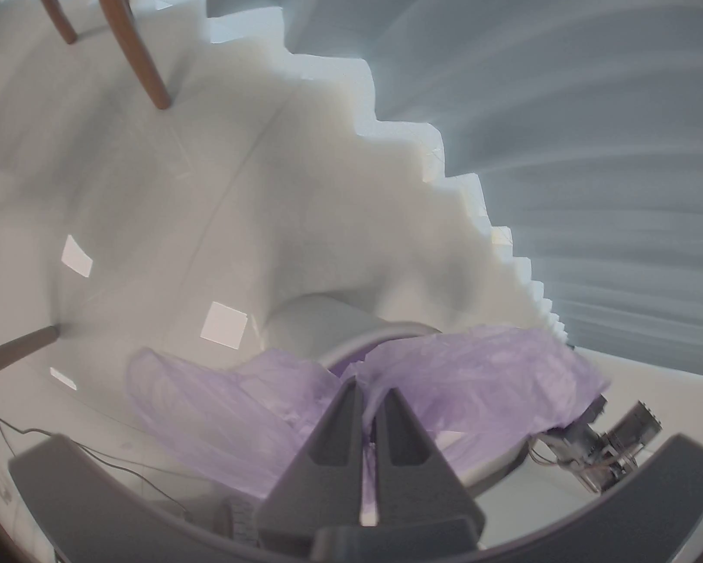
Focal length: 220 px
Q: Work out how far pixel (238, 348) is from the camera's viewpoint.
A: about 35 centimetres
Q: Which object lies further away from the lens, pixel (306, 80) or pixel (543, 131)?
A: pixel (306, 80)
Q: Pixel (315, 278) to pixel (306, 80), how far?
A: about 37 centimetres
